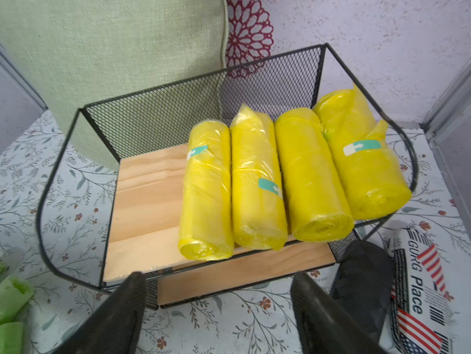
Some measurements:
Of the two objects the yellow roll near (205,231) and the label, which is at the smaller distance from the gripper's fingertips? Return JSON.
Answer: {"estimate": "yellow roll"}
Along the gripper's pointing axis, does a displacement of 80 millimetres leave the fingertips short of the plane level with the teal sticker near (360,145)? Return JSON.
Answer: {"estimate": true}
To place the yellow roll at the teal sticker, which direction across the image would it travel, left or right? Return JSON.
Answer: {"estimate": "right"}
